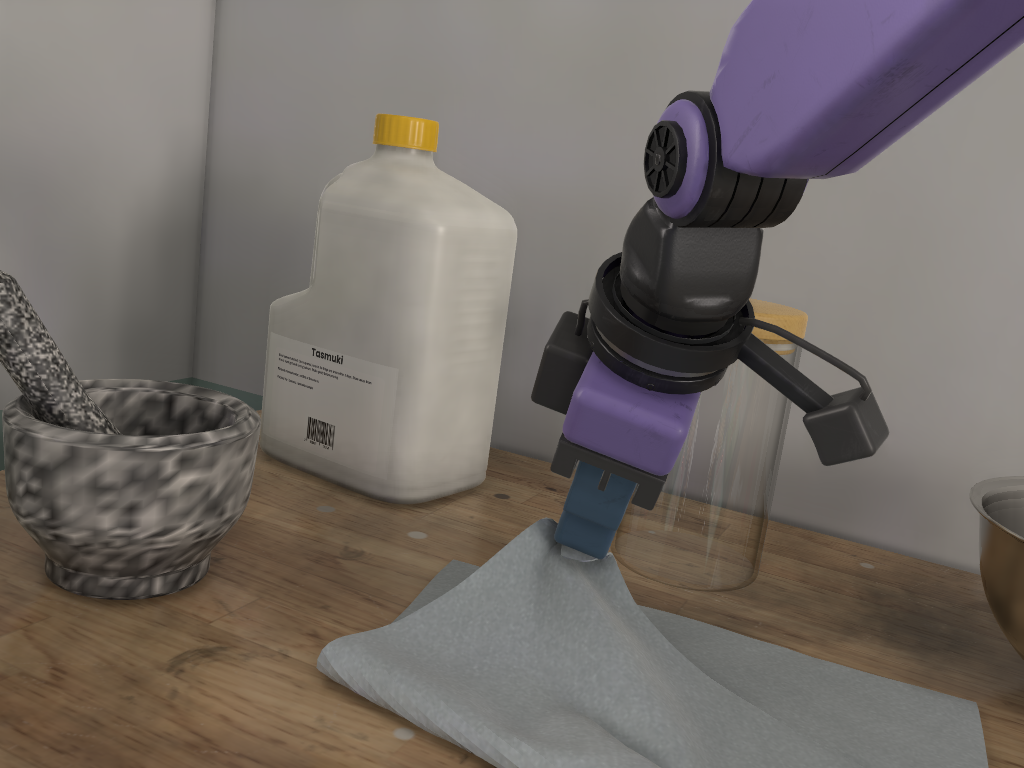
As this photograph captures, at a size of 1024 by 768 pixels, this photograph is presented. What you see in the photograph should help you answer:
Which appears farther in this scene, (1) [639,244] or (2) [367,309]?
(2) [367,309]

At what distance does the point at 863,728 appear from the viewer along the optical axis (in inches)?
18.80

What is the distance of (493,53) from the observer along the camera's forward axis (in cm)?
83.8

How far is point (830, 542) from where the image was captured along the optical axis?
0.748 metres

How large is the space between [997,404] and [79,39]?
31.00 inches

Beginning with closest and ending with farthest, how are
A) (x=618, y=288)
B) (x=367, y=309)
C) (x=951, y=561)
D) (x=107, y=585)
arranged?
(x=618, y=288) → (x=107, y=585) → (x=367, y=309) → (x=951, y=561)

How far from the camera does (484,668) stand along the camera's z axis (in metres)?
0.464

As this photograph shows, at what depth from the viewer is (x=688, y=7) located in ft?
2.501

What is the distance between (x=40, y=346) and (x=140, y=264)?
471 mm

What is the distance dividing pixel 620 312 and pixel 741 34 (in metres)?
0.122

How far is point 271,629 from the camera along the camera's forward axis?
1.637ft

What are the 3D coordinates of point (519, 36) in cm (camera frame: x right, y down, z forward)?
(0.6, -29.3, 82.6)

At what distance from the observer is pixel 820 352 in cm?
39.2

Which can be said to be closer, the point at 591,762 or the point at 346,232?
the point at 591,762

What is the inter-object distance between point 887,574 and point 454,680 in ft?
1.258

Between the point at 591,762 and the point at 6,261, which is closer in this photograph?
the point at 591,762

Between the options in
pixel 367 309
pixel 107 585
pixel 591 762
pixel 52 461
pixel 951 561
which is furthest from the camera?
pixel 951 561

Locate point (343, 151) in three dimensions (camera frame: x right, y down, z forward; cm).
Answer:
(-15.7, -21.7, 91.7)

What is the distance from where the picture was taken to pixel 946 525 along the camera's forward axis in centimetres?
73.0

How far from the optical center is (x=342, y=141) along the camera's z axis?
91.6 cm

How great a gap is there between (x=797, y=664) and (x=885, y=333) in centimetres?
30.0

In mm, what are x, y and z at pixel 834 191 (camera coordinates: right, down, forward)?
(241, -144, 733)

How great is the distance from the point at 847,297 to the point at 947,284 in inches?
2.73
